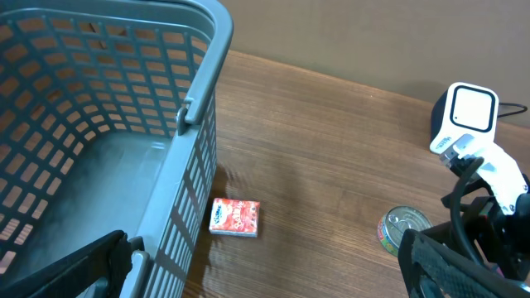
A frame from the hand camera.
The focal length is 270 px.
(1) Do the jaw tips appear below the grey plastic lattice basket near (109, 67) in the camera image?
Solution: yes
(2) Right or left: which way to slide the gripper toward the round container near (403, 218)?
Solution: right
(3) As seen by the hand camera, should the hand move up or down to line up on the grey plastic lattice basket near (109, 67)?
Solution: up
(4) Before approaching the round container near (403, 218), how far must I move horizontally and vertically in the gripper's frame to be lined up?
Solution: 21.5 centimeters right / 20.6 centimeters down
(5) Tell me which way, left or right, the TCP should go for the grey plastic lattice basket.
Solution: left
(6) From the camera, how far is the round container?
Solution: about 41.5 centimeters
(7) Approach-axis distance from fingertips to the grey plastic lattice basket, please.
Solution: about 30.4 centimeters
